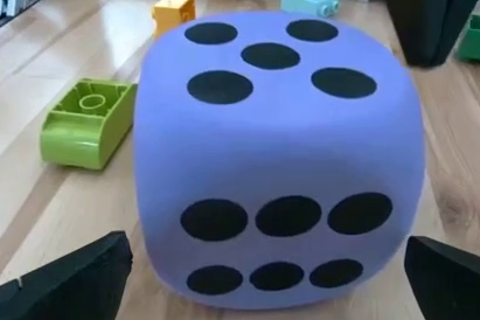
[request] The green block @ (87, 125) doesn't move. Which way, right or left, does the blue block @ (307, 0) need to travel in the image to reach it?
[reply] Left.
[request] Does a forward translation of 4.8 cm leave the gripper's fingertips short of the point level with the green block @ (87, 125)? Reply YES or NO.
[reply] YES.
[request] Horizontally in the image, is the green block @ (87, 125) on the left or the right of the purple die?
[reply] Left.
